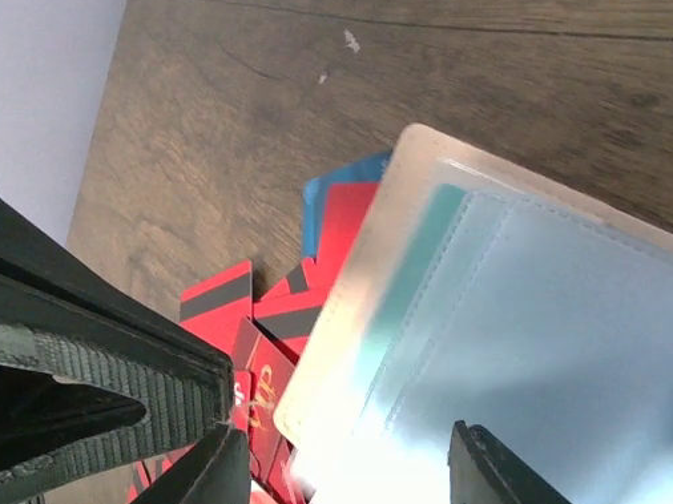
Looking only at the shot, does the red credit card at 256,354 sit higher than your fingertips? Yes.
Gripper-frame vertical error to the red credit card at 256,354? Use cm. 5.4 cm down.
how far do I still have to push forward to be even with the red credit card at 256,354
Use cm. 11.1 cm.
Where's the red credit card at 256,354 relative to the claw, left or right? Left.
